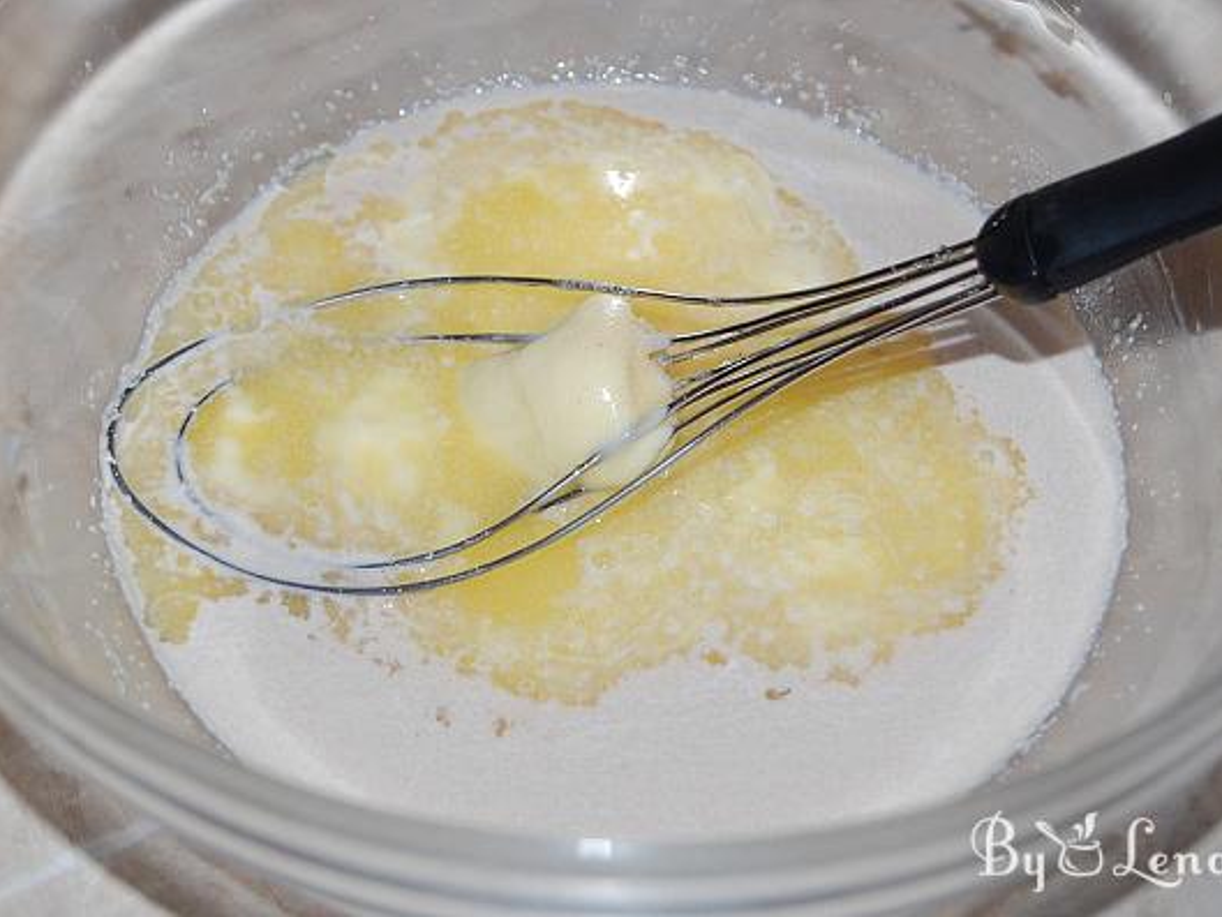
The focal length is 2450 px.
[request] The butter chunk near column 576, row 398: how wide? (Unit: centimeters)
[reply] 3.4 cm.
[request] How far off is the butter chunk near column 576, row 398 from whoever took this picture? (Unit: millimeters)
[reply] 411 mm.
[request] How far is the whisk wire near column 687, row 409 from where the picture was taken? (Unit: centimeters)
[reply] 43.0 cm.
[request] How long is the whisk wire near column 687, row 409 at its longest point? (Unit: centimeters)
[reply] 15.1 cm.
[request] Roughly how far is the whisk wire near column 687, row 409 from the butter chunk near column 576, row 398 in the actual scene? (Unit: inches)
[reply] 1.1 in.
